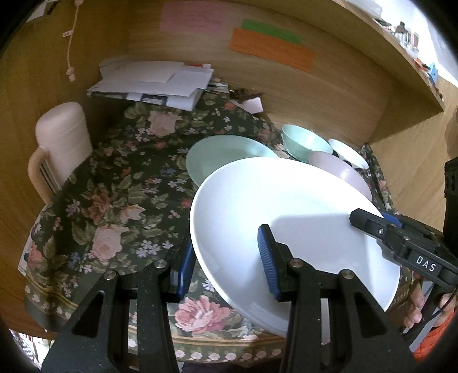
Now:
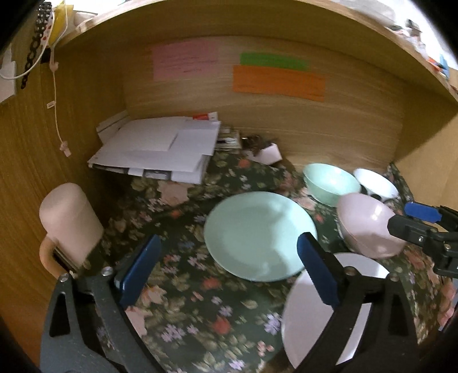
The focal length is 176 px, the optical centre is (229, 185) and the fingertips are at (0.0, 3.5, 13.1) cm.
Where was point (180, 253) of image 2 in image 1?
[162, 177]
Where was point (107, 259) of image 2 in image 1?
[92, 178]
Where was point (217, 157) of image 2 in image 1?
[207, 96]
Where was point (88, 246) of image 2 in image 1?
[76, 161]
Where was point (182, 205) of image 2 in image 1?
[167, 137]
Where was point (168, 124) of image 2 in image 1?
[167, 66]
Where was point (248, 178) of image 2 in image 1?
[231, 120]
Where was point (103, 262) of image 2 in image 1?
[88, 179]
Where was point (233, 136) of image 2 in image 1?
[223, 83]
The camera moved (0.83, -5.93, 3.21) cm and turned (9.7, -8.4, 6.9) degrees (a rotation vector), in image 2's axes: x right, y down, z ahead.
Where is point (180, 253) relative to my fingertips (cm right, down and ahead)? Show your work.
Same point in image 1: (162, 177)
Lens distortion: too large to triangulate
Depth by eye ≈ 24.8 cm
Right of the camera ≈ -7.4 cm
Down from the camera ≈ 10.5 cm
From the fingertips = (right, down, depth) − fingertips = (-7.4, 10.5, 24.8) − (0.0, 3.5, 13.1) = (-7.4, 7.0, 11.7) cm
Would the fingertips close on that exact spot? no
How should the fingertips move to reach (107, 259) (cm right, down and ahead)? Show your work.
Same point in image 1: (92, 178)
Lens distortion: too large to triangulate
Depth by eye ≈ 19.1 cm
Right of the camera ≈ -17.4 cm
Down from the camera ≈ 10.7 cm
From the fingertips = (right, down, depth) − fingertips = (-17.4, 10.7, 19.1) − (0.0, 3.5, 13.1) = (-17.4, 7.2, 6.0) cm
Would the fingertips close on that exact spot? no
